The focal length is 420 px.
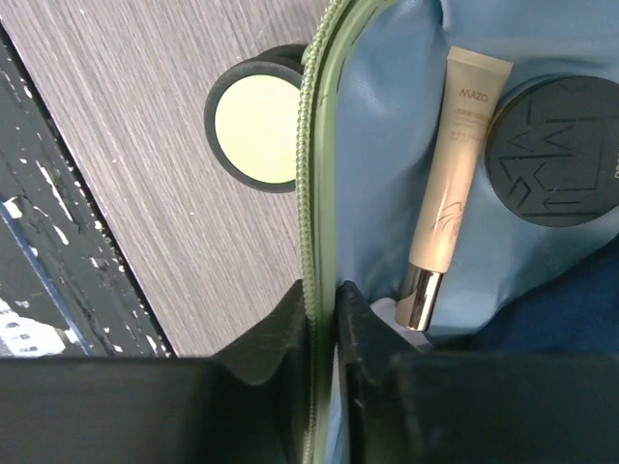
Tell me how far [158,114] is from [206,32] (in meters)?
0.051

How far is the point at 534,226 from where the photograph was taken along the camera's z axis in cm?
19.0

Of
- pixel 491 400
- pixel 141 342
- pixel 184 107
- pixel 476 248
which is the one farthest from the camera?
pixel 141 342

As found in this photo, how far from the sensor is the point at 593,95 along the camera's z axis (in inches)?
6.17

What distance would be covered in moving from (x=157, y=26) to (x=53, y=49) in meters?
0.062

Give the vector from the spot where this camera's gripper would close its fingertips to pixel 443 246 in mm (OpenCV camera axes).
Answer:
(54, -13, 30)

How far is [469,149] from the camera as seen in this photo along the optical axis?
17.4 cm

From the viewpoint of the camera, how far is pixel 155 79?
22.3cm

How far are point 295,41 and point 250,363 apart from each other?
0.171 meters

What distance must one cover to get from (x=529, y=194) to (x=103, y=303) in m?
0.269

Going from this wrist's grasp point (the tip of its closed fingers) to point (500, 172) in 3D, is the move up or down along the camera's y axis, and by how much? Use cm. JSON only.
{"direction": "up", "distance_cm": 4.5}

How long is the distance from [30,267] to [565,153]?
321mm

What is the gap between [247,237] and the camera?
24.8cm

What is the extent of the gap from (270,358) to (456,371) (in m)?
0.051

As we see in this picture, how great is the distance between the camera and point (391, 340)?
8.8 cm

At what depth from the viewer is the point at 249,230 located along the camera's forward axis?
24.6 cm

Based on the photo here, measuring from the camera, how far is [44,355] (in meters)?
0.318

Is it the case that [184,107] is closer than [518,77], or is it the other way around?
[518,77]

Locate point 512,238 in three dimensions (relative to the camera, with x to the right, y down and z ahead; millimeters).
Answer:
(96, 3, 192)

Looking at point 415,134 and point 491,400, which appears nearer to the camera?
point 491,400

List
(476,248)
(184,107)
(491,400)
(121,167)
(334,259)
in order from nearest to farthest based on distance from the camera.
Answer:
1. (491,400)
2. (334,259)
3. (476,248)
4. (184,107)
5. (121,167)

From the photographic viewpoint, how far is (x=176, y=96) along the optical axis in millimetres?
224

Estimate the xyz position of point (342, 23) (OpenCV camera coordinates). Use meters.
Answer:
(0.007, -0.045, 0.090)

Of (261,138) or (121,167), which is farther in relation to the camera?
(121,167)

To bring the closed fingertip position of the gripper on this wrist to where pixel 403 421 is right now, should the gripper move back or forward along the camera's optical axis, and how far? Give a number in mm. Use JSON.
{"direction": "back", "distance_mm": 115}

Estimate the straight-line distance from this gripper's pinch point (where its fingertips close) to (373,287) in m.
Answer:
0.052

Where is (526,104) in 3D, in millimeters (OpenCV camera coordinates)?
(87, -51, 162)
